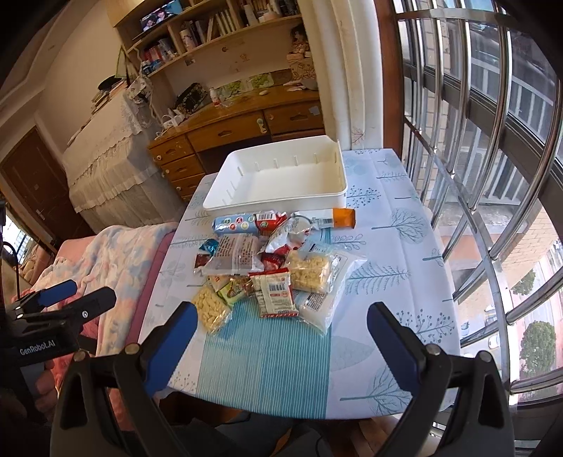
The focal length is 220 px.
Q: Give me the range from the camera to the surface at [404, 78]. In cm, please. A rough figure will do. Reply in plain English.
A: I'd estimate 46 centimetres.
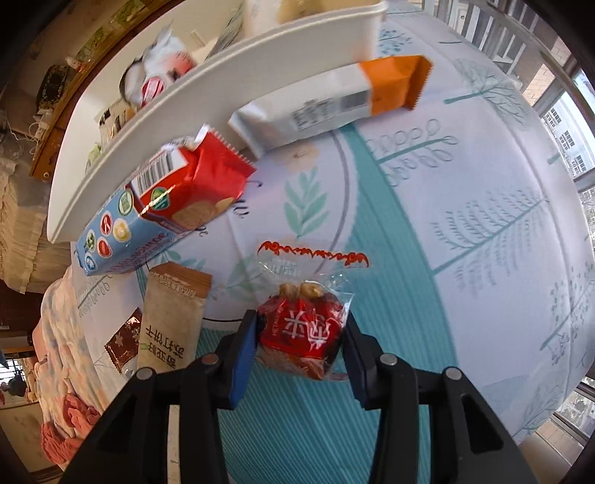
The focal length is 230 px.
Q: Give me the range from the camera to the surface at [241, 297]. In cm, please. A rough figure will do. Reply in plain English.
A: I'd estimate 15 centimetres.
